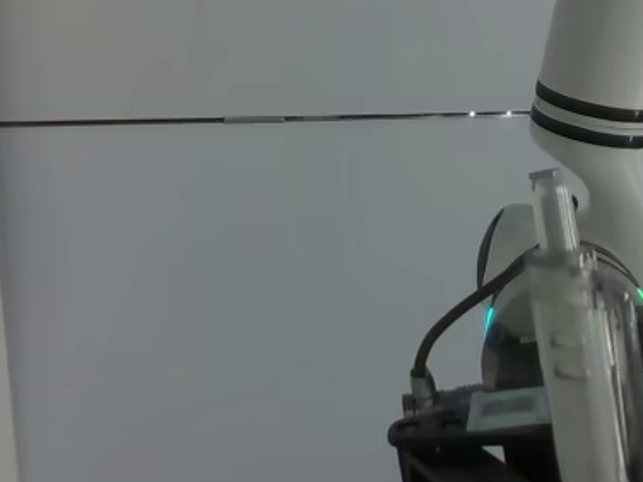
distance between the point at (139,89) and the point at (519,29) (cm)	29
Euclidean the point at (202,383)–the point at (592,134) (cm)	48
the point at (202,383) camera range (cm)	83
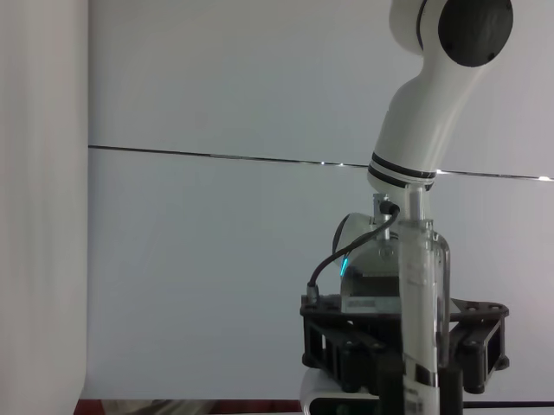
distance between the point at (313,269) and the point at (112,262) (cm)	31
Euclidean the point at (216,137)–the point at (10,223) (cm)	37
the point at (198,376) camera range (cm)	86
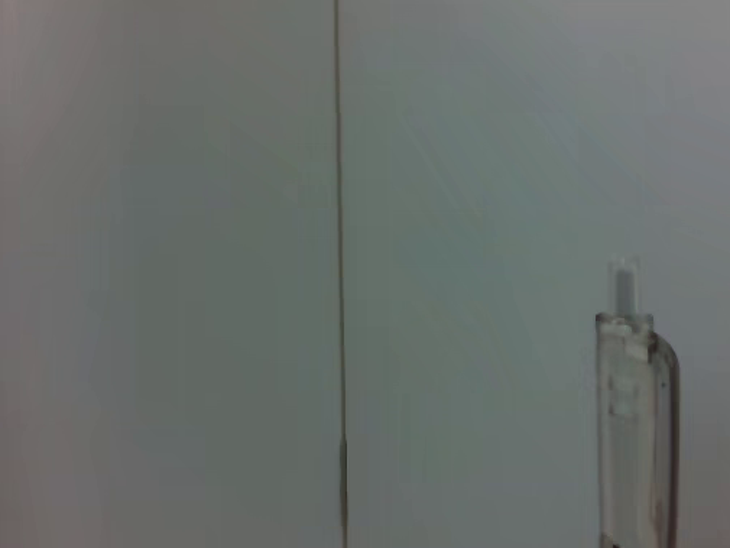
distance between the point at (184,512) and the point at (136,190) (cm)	22
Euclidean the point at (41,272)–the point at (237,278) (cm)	23
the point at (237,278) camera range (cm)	54
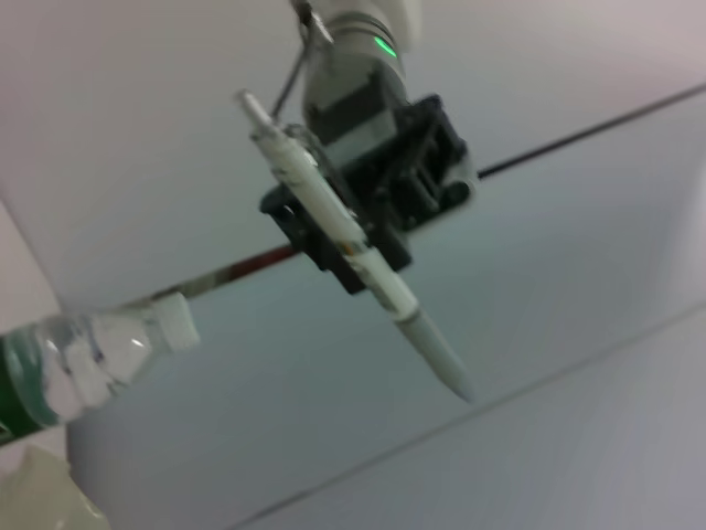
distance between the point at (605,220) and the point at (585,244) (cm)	6
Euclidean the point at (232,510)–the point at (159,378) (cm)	24
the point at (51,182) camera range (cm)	81
